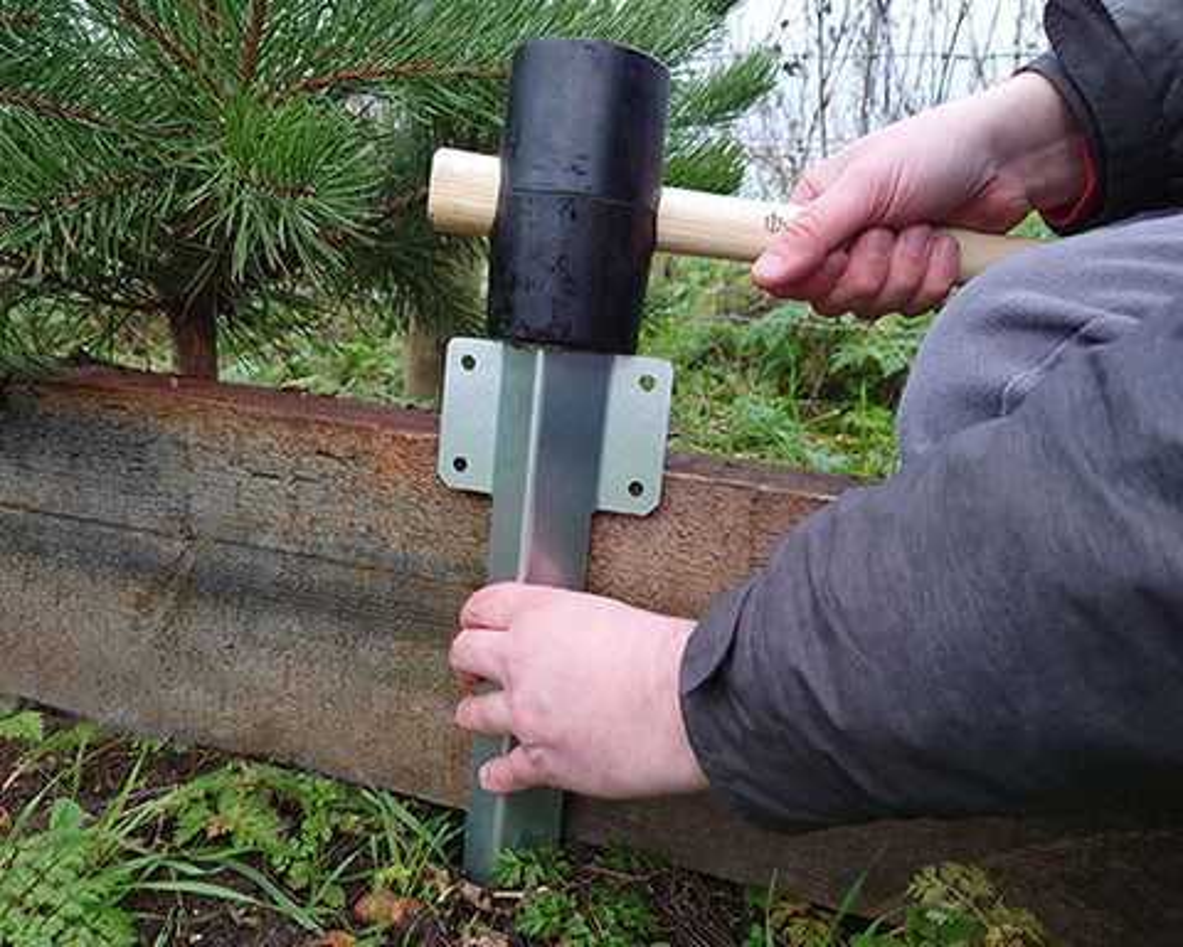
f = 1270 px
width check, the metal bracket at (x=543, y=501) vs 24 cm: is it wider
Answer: No
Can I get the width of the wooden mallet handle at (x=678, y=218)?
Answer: Approximately 3.1 cm
